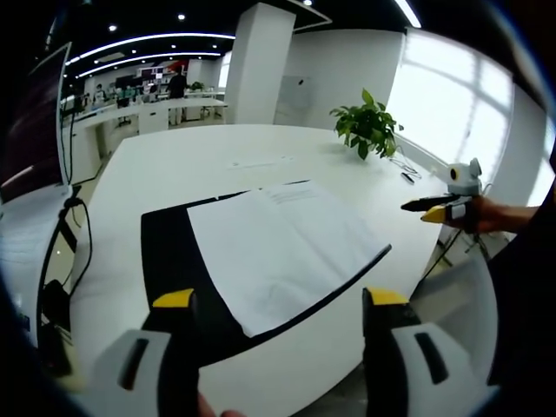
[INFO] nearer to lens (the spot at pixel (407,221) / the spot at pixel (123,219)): The spot at pixel (123,219).
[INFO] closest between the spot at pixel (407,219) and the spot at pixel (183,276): The spot at pixel (183,276).
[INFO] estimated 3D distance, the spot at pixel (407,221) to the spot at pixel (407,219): 2.3 centimeters.
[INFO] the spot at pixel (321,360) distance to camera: 17.7 centimeters.
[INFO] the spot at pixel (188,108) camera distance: 379.1 centimeters.
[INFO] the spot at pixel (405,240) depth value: 41.6 centimeters.
